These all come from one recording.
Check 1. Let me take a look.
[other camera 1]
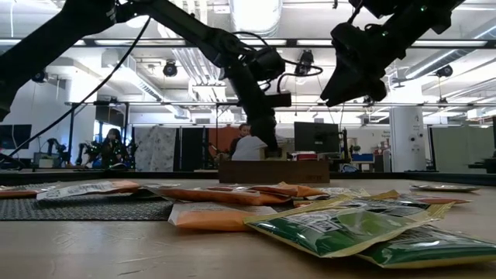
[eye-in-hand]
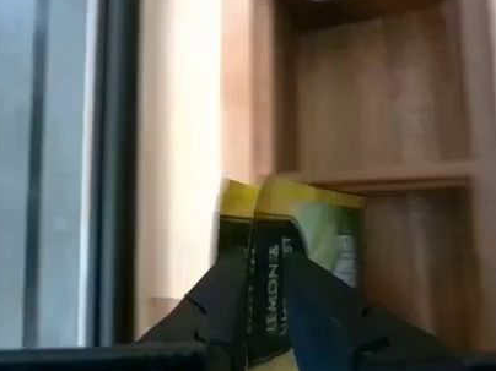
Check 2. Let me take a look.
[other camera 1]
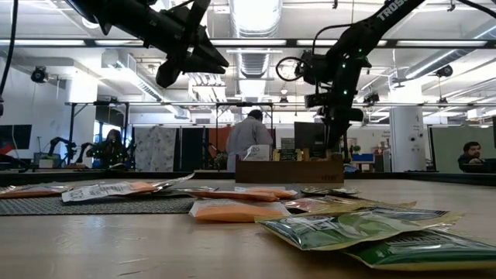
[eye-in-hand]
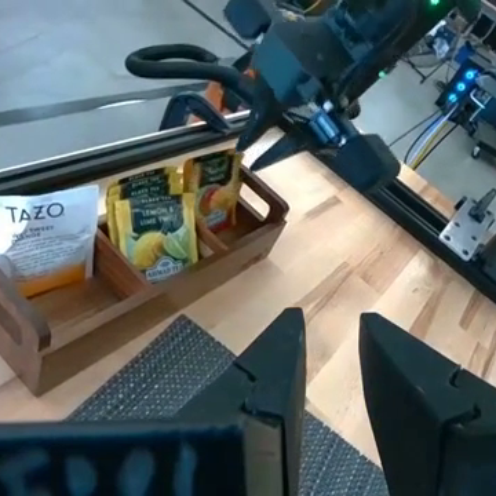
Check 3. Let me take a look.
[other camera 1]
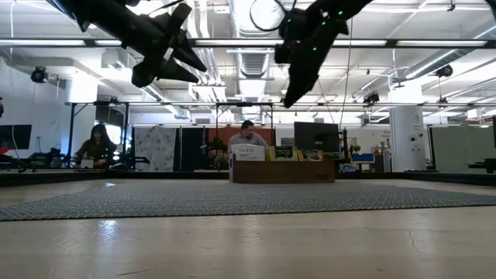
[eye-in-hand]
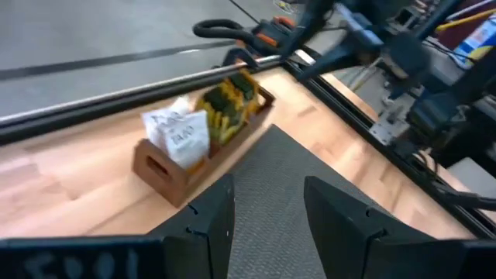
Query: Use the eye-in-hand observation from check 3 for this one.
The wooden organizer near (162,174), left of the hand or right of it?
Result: left
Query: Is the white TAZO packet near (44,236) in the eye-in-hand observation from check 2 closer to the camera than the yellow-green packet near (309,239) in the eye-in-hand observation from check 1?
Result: no
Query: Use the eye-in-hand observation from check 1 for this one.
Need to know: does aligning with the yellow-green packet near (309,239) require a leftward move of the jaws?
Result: no
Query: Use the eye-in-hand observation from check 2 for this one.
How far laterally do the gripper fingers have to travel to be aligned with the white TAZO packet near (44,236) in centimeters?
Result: left 17.0 cm
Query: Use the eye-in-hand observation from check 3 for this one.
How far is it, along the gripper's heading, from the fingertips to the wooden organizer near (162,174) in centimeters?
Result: 16.5 cm
